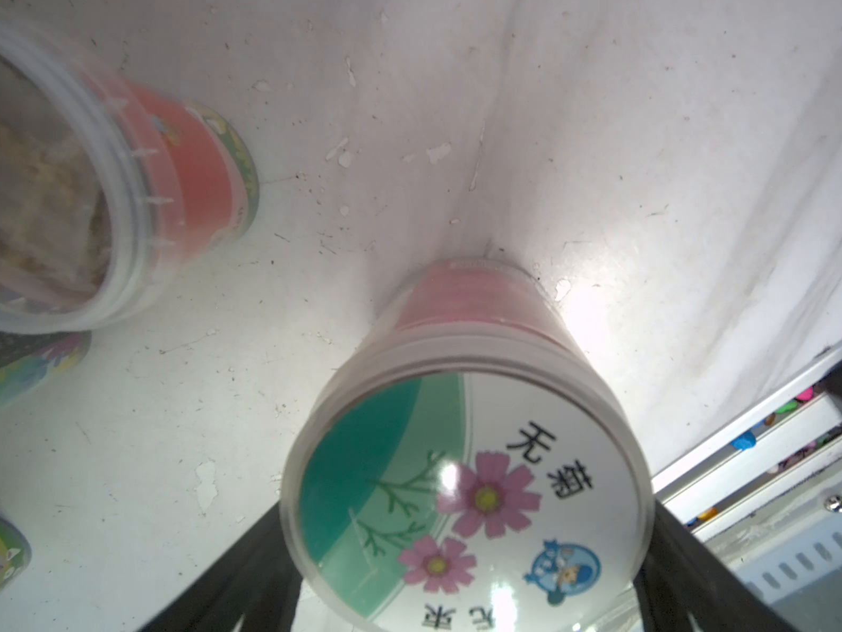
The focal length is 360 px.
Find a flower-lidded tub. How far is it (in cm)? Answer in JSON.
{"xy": [465, 502], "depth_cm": 7.5}
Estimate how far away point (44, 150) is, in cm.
8.3
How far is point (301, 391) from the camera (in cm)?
17.5
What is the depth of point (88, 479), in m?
0.20
